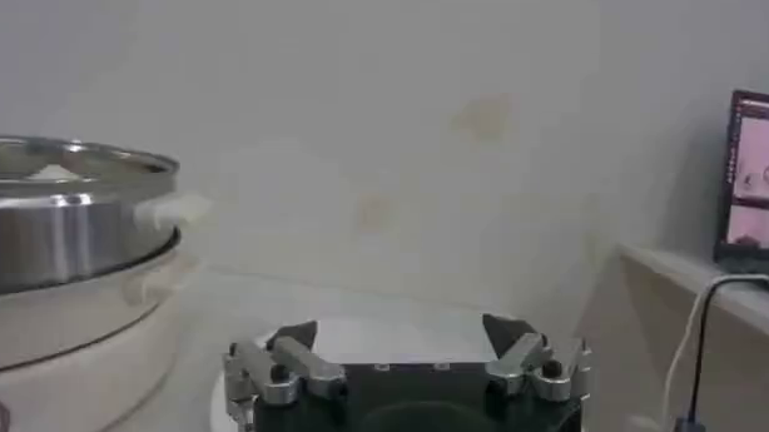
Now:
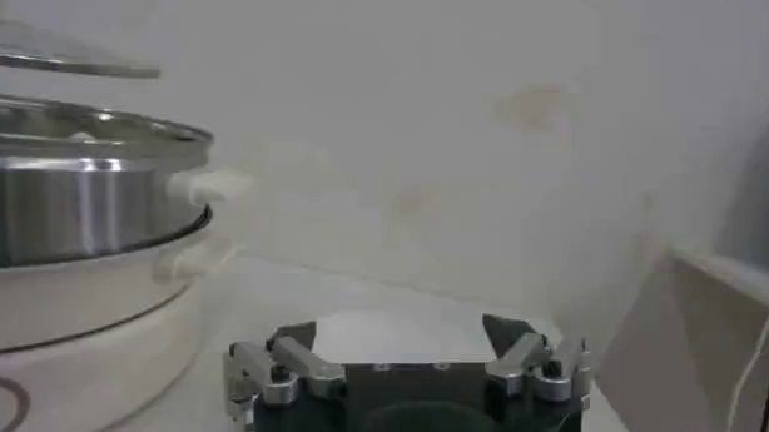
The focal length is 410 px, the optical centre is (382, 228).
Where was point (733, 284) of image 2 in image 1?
[667, 275]
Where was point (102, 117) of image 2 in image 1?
[71, 148]
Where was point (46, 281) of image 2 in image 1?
[25, 306]
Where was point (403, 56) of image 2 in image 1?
[361, 76]
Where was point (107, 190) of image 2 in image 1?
[78, 222]
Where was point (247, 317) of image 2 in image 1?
[221, 329]
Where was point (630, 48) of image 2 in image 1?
[569, 62]
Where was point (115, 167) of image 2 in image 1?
[85, 201]
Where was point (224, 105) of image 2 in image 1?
[193, 128]
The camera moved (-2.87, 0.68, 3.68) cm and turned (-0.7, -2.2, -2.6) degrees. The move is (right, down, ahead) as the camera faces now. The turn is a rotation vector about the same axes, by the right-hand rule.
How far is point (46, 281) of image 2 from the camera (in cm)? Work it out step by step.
Same point in image 1: (25, 306)
Lens distortion: small
Corrected for the turn = (25, 306) rotated by (0.7, 2.2, 2.6) degrees = (50, 283)
Disparity in x = 50 - 46 = 4 px, too small to triangulate
Depth ≈ 24.2 cm
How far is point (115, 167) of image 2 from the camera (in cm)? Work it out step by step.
Same point in image 1: (85, 201)
Lens distortion: small
Corrected for the turn = (85, 201) rotated by (0.7, 2.2, 2.6) degrees = (110, 184)
Disparity in y = 184 - 167 = 17 px
Pixels from centre = 184 - 228 = -44 px
Depth = (focal length · move down - pixels from centre · move ahead) / disparity = (410 · 0.68 - (-44) · 3.68) / 17 = (278.8 - (-161.92)) / 17 = 440.72 / 17 = 25.9 cm
